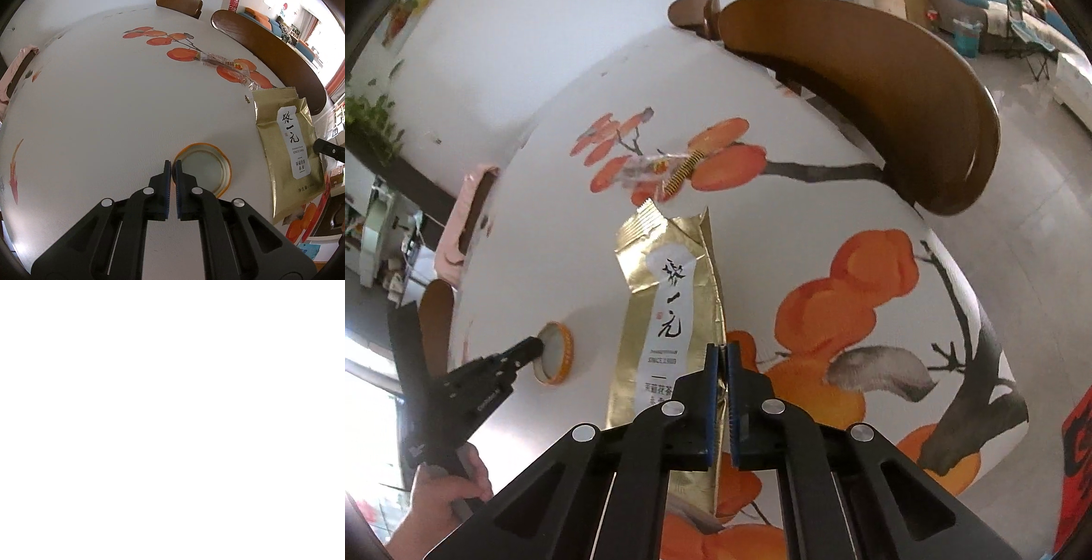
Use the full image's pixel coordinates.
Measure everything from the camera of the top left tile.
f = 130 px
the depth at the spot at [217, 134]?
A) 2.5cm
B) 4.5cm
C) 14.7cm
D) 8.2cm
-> C) 14.7cm
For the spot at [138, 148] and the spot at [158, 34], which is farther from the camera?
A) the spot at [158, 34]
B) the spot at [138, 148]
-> A) the spot at [158, 34]
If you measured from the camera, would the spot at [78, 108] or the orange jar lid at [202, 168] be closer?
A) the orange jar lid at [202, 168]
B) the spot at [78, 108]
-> A) the orange jar lid at [202, 168]
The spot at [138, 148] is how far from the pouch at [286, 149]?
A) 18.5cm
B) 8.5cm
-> A) 18.5cm
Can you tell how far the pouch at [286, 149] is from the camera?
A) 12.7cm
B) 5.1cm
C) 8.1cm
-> A) 12.7cm
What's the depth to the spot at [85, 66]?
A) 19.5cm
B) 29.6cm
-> A) 19.5cm
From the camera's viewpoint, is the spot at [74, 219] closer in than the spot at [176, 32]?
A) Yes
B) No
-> A) Yes
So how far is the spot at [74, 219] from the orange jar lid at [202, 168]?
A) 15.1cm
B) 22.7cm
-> A) 15.1cm
